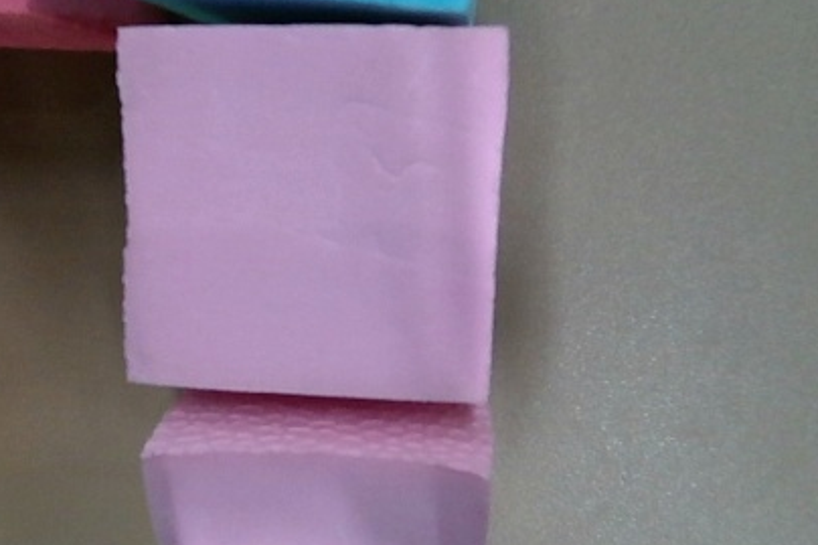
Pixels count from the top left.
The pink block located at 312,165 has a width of 2.3 inches.
